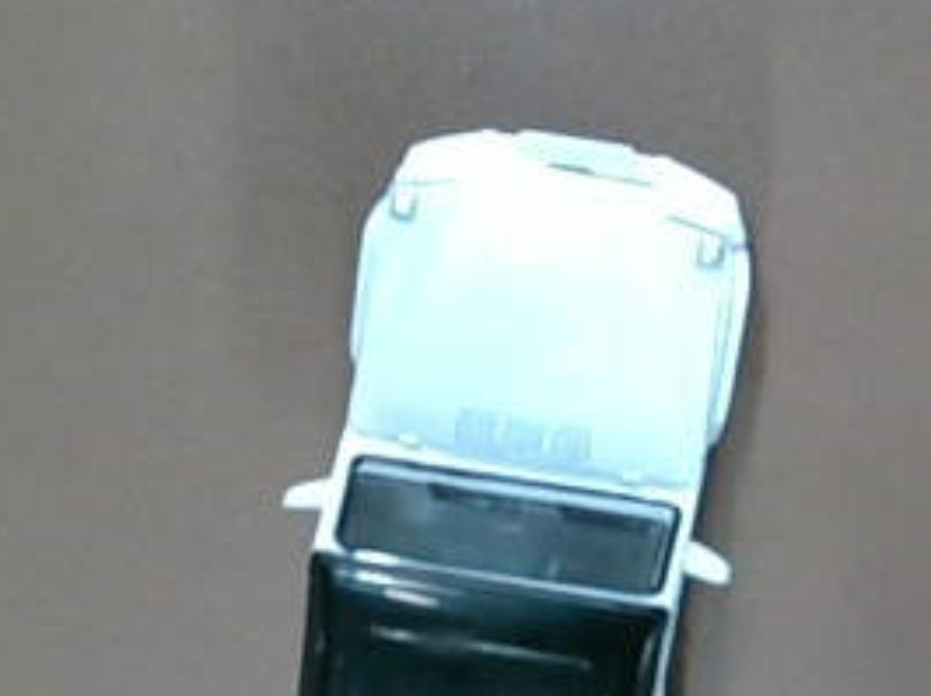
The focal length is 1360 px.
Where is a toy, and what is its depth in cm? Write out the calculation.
Pixel: (551, 292)
Opposite edges: (314, 581), (673, 638)
Span in the image = √((673 − 314)² + (638 − 581)²) = 363 px
True span ≈ 4.4 cm
Distance from the camera = focal length × true span / span in the image = 1360 × 4.4 / 363 = 16.5 cm
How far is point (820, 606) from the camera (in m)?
0.209
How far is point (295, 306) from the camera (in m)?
0.203
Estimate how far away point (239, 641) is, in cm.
21.7
